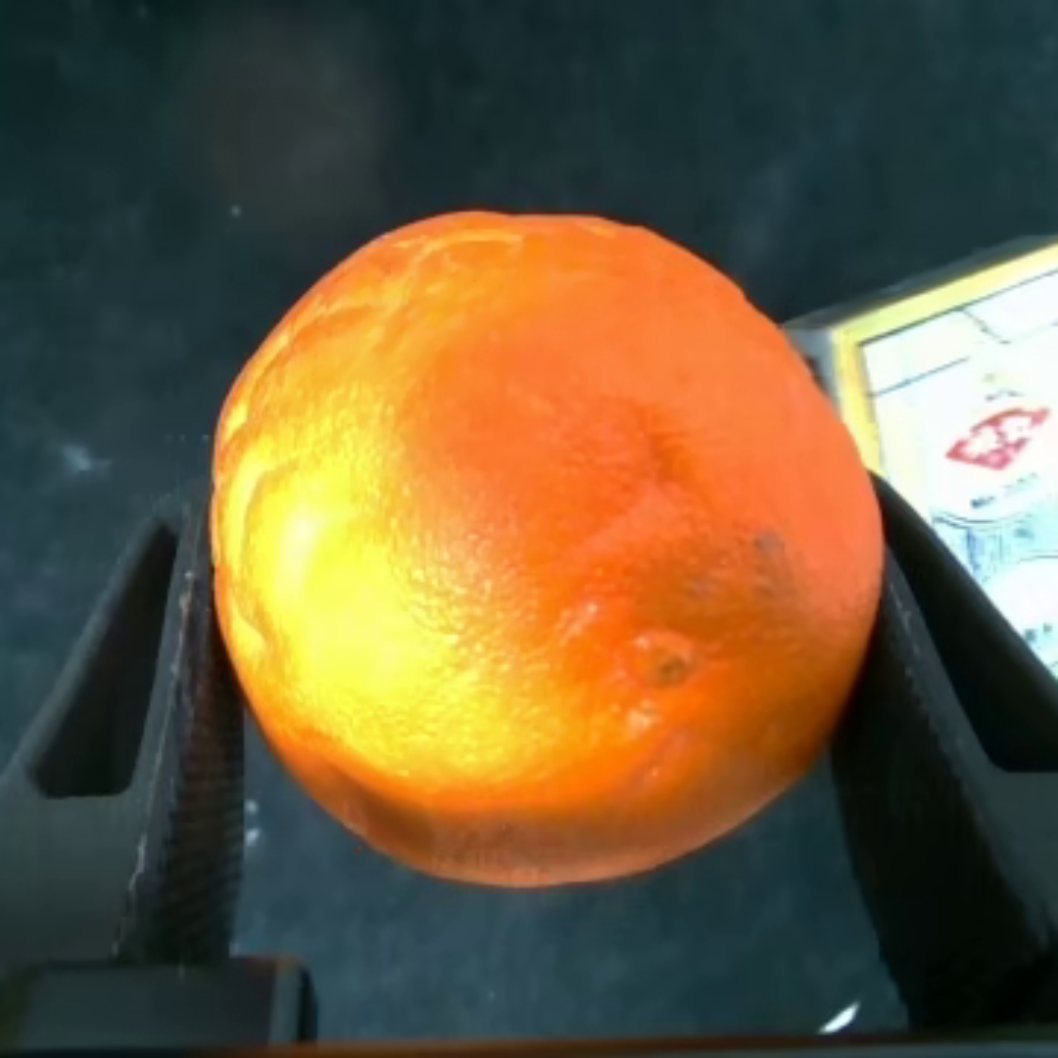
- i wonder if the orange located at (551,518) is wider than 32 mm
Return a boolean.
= True
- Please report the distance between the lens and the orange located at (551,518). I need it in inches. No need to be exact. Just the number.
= 3
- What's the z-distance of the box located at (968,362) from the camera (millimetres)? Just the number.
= 173
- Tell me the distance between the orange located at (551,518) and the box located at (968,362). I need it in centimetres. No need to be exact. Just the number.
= 13
